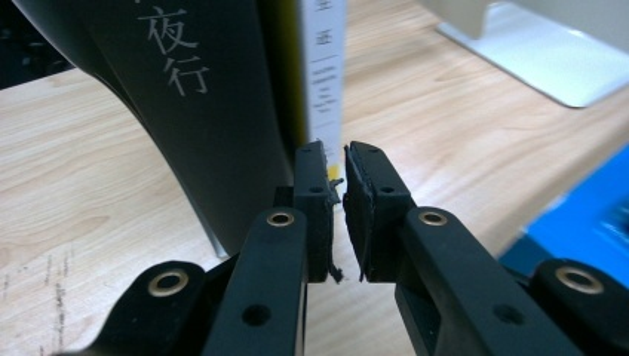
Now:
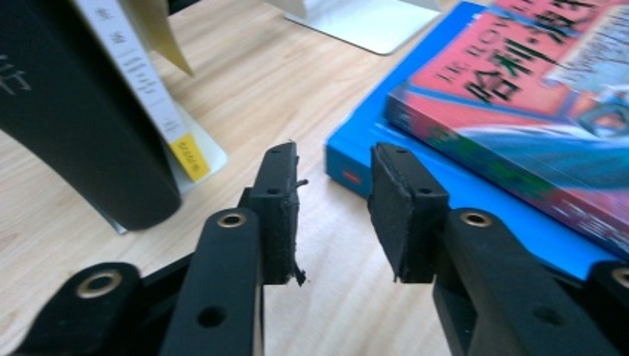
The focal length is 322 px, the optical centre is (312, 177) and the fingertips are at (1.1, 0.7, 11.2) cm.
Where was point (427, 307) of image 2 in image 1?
out of view
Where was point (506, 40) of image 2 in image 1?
out of view
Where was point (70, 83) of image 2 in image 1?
[252, 91]
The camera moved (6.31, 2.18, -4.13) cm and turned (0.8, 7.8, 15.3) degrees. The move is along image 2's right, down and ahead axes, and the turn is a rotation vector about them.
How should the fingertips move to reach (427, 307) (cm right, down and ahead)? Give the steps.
In image 1: out of view, so can't triangulate
Depth: about 15.2 cm
Right of the camera = (x - centre x) * depth / focal length = (427 - 312) * 15.2 / 322 = 5.4 cm
Down from the camera = (y - centre y) * depth / focal length = (307 - 177) * 15.2 / 322 = 6.1 cm
From the fingertips = (right, down, depth) - fingertips = (5.4, 6.1, 15.2) - (1.1, 0.7, 11.2) = (4.3, 5.4, 4.0) cm
Between the fingers? no
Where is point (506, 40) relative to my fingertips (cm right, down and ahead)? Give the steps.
In image 1: out of view, so can't triangulate
Depth: about 18.0 cm
Right of the camera = (x - centre x) * depth / focal length = (506 - 312) * 18.0 / 322 = 10.8 cm
Down from the camera = (y - centre y) * depth / focal length = (40 - 177) * 18.0 / 322 = -7.7 cm
From the fingertips = (right, down, depth) - fingertips = (10.8, -7.7, 18.0) - (1.1, 0.7, 11.2) = (9.7, -8.4, 6.8) cm
Between the fingers? no
